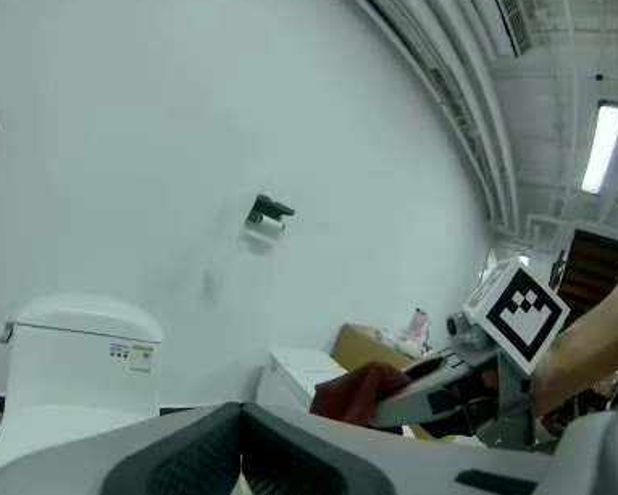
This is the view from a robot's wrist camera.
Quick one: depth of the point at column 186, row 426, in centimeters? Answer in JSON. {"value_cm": 6.6}
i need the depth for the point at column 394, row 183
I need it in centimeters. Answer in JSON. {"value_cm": 167.4}
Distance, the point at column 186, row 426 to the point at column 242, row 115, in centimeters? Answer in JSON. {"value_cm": 105.7}
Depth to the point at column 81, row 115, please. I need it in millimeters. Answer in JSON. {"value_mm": 524}
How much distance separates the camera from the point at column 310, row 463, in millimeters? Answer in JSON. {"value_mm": 59}
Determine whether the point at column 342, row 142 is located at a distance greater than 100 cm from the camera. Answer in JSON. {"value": true}
